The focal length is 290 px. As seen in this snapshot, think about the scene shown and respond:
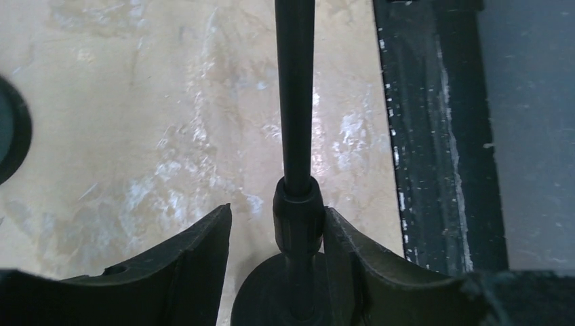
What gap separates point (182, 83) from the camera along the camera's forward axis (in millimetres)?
261

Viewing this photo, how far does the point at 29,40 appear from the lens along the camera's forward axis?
0.794 ft

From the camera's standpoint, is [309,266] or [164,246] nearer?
[164,246]

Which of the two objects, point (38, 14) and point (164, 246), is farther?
point (38, 14)

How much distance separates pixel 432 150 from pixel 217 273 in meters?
0.257

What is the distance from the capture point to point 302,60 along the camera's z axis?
9.0 cm

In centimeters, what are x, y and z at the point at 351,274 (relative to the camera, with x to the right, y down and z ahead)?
(1.6, 2.9, 7.7)

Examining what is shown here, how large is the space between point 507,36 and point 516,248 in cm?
22.8

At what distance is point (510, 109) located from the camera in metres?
0.310

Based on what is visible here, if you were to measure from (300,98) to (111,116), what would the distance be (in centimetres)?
22.1

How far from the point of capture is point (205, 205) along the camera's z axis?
0.259m

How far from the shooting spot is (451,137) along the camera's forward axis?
0.298m

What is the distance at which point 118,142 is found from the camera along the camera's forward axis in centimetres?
24.9

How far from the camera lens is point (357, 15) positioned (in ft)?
0.967

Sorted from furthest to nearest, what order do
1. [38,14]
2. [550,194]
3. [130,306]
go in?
[550,194], [38,14], [130,306]

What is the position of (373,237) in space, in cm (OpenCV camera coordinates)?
(7.9, 7.0, 28.3)

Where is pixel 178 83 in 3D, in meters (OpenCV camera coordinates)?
(-0.102, -0.073, 0.261)

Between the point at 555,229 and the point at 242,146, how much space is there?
34.3 cm

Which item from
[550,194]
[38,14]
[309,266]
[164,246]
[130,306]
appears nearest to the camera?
[130,306]

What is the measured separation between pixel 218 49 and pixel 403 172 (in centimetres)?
21.4

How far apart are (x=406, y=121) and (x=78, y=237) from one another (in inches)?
12.41

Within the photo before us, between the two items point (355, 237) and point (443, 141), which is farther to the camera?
point (443, 141)

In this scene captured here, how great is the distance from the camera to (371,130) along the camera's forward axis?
0.951 feet
